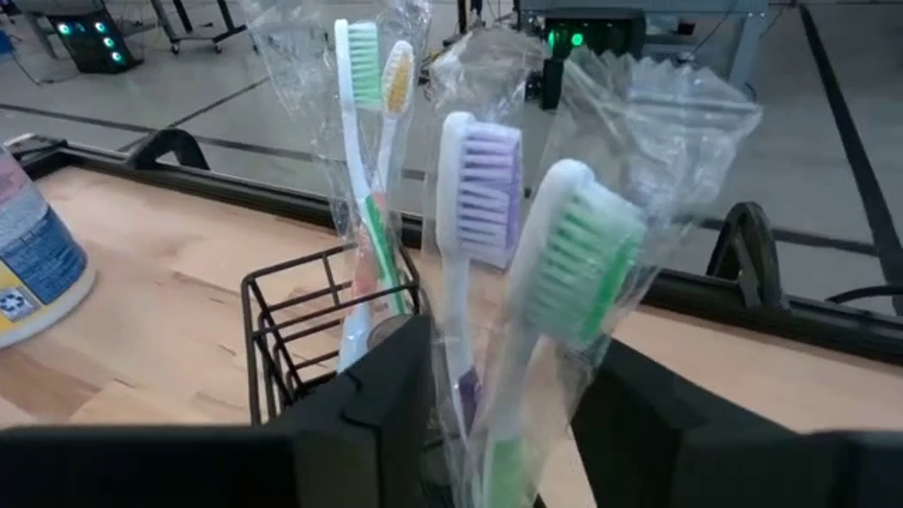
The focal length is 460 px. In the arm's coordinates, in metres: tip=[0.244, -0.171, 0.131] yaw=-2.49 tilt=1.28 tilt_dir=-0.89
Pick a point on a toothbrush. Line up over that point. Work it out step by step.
Toothbrush: pixel (584, 227)
Where the gripper would land: (496, 333)
Offset right in the image: about 0.014 m
Offset up in the image: about -0.015 m (measured parallel to the ground, though from here the point appears above the landing spot)
Image right, in the arm's axes = (cos(yaw), sin(yaw)) = (cos(-2.49), sin(-2.49)) = (-0.795, -0.606)
Image up, in the arm's axes = (-sin(yaw), cos(yaw)) = (0.606, -0.795)
Move = offset right * image right + offset up * image up = 0.014 * (-0.795, -0.606) + (-0.015) * (0.606, -0.795) = (-0.020, 0.003) m
New position = tip + move = (0.244, -0.171) + (-0.020, 0.003) = (0.224, -0.168) m
Distance to move = sqrt((-0.020)^2 + 0.003^2) = 0.02022 m
Already lined up (within 0.02 m)? 0.02022 >= 0.02, so no
